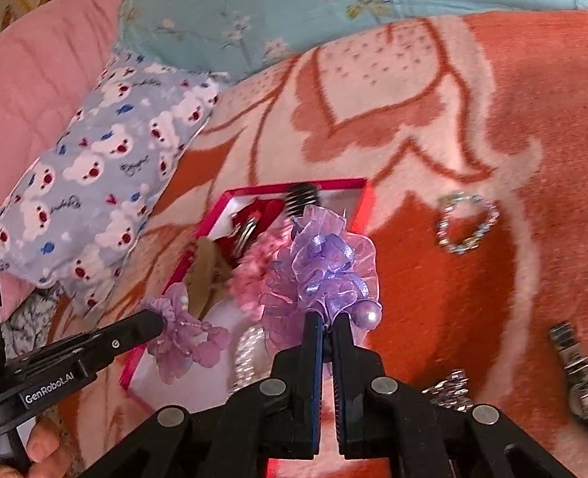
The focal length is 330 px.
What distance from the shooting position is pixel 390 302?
26.1cm

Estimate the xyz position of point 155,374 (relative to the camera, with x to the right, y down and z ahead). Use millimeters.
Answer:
(-157, 151, 326)

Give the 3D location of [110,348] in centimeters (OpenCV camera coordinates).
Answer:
(-11.8, 6.9, 17.9)

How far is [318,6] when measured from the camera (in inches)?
17.23

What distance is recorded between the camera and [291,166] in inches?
17.22

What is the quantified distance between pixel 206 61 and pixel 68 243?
0.454 meters

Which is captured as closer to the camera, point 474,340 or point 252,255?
point 474,340

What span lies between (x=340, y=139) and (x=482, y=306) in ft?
0.906

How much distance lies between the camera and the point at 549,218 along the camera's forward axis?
21.6 centimetres

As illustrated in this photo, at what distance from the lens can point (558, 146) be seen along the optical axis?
0.237 meters

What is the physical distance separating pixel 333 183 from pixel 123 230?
0.388 meters

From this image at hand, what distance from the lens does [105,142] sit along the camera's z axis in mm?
504

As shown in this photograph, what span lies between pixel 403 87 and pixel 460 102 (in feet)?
0.273

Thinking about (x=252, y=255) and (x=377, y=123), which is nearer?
(x=252, y=255)

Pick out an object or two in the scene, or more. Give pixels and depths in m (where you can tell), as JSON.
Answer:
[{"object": "metal watch", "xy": [584, 389], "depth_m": 0.120}, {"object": "purple ribbon flower", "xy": [324, 276], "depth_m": 0.134}, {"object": "beaded bracelet", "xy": [469, 222]}]

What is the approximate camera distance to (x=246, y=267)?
29.3 centimetres

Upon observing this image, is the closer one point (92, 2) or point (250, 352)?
point (250, 352)

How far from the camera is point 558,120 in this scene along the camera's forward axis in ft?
0.801
